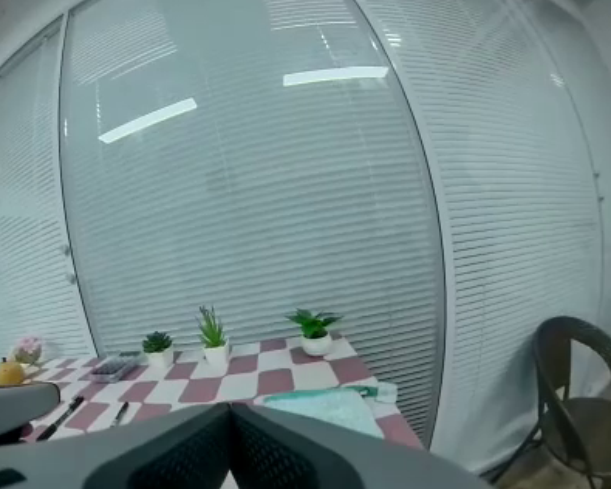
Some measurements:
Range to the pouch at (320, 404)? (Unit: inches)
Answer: 10.4 in
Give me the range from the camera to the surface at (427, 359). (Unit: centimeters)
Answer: 65.0 cm
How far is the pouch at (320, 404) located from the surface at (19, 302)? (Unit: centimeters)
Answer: 111.5 cm
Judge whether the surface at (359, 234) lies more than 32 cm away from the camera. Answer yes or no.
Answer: yes
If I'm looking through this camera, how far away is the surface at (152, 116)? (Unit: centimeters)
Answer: 56.7 cm
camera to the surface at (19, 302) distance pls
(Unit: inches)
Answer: 17.6 in
